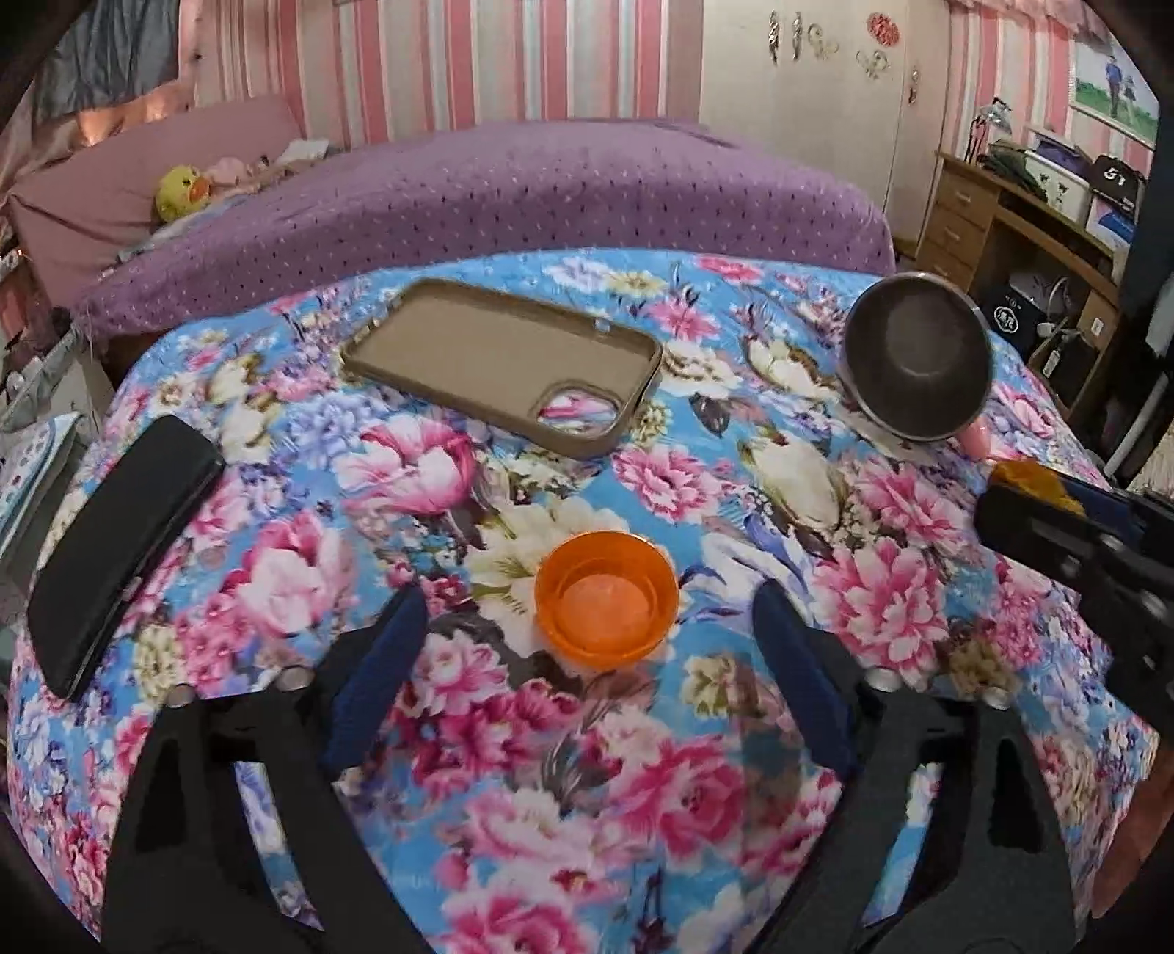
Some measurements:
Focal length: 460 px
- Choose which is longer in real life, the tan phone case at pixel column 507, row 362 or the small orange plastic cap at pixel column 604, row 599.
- the tan phone case
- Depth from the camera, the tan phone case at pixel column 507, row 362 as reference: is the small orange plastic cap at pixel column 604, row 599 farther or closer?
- closer
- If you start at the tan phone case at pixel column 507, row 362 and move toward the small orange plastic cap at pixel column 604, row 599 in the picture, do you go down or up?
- down
